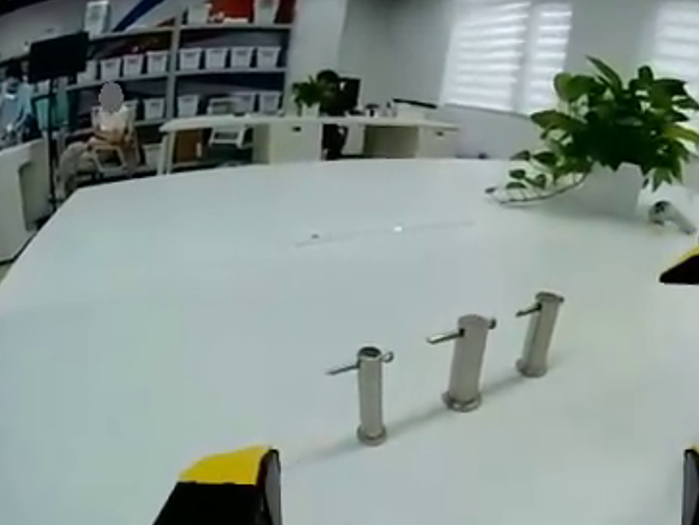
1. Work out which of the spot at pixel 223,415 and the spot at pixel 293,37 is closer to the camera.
spot at pixel 223,415
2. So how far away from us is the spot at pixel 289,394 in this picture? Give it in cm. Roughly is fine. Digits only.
27
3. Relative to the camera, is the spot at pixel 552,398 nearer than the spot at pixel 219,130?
Yes.
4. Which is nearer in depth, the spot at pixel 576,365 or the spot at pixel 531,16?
spot at pixel 576,365
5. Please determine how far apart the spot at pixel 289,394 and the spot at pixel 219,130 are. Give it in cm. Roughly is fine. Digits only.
467
